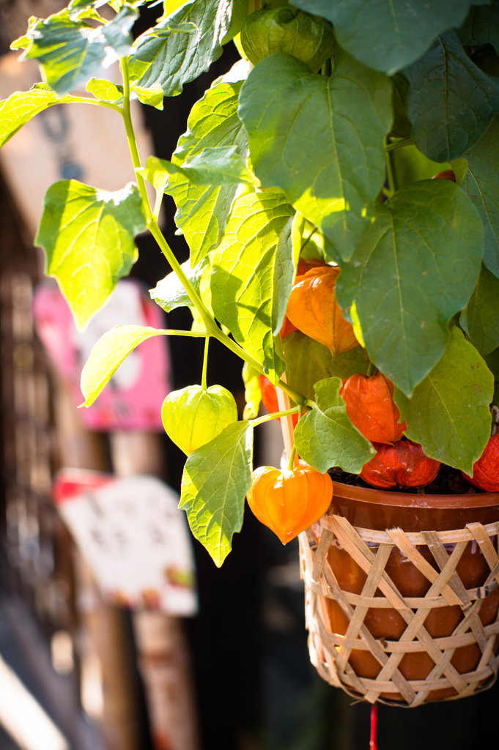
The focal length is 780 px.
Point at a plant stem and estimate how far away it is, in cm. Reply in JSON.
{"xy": [175, 261], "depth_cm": 42.6}
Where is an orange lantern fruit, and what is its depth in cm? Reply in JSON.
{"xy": [320, 310], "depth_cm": 43.3}
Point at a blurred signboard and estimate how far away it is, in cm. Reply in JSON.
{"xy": [129, 378], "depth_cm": 107.2}
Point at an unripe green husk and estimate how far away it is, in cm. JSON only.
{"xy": [287, 36], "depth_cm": 40.8}
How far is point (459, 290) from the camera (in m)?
0.382
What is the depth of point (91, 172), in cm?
103.7
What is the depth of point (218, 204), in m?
0.429
